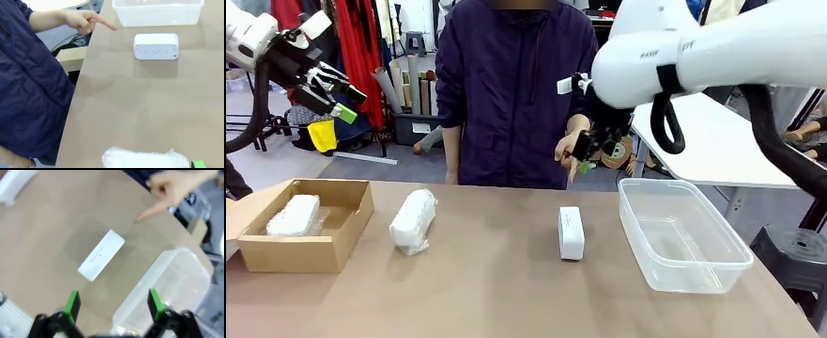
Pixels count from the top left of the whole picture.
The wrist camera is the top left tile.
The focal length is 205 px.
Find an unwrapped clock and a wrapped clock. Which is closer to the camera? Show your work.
Unwrapped clock: pixel (156, 46), depth ≈ 58.2 cm
Wrapped clock: pixel (145, 167), depth ≈ 39.2 cm
Compare the depths: 39.2 < 58.2
Answer: wrapped clock
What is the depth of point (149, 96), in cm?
56.9
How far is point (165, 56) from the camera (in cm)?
61.6
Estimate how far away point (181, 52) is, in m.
0.636
